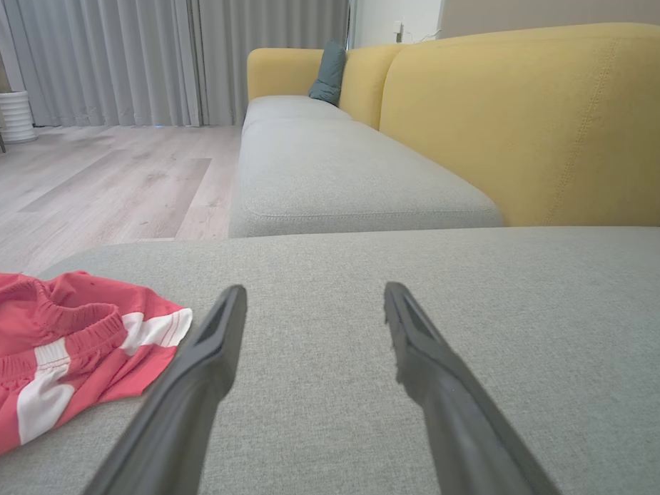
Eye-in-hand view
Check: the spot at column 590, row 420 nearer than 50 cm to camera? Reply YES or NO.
YES

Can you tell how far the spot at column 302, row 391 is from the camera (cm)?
24.1 cm

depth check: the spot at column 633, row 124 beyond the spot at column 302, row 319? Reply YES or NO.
YES

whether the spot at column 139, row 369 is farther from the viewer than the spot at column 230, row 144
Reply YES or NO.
NO

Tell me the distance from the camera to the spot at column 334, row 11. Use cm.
334.7 cm

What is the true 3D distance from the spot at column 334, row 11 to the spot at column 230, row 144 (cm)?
172.4 cm

